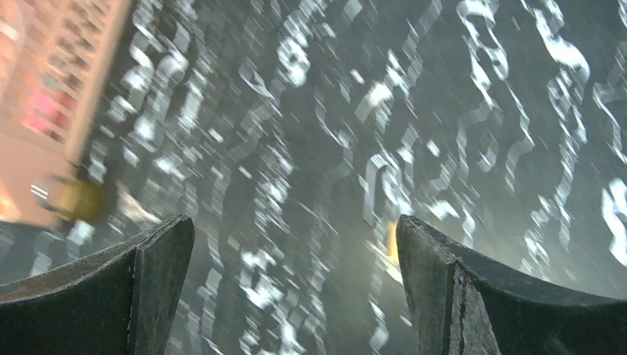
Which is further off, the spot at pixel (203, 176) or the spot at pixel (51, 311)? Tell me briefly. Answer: Looks like the spot at pixel (203, 176).
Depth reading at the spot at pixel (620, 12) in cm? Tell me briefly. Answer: It's about 28.3 cm away.
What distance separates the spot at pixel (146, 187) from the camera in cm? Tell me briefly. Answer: Depth: 34.9 cm.
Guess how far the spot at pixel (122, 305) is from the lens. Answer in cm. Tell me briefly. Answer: It's 9.3 cm away.
